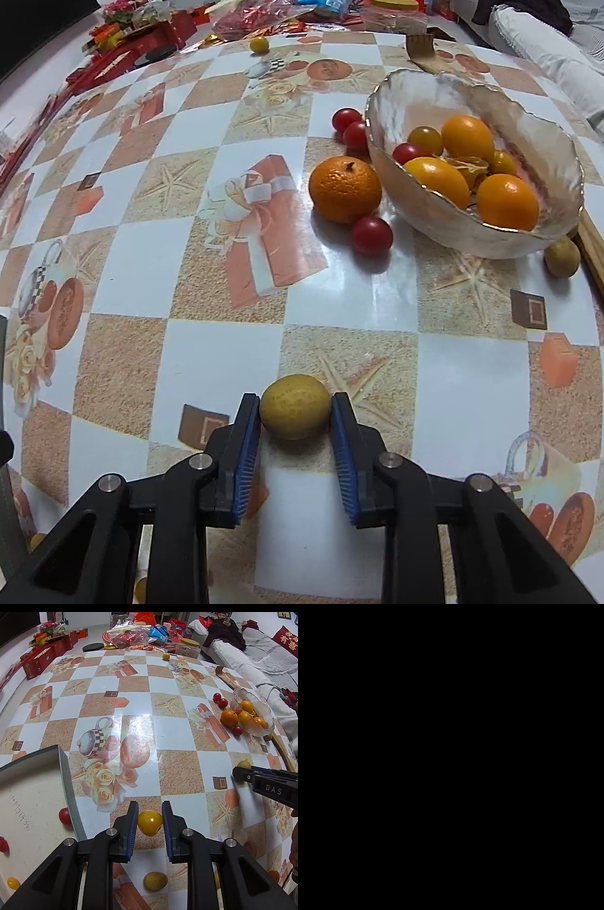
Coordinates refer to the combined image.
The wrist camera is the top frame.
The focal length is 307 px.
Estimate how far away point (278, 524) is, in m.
0.117
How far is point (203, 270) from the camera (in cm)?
16.0
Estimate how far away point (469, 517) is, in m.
0.056
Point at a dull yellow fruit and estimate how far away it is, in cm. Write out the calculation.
Location: (295, 406)
Edges: (260, 407), (329, 407)
Size in the image = 329 - 260 = 69 px
Real size: about 2.6 cm
Depth = focal length * real size / size in the image = 307 * 2.6 / 69 = 11.6 cm
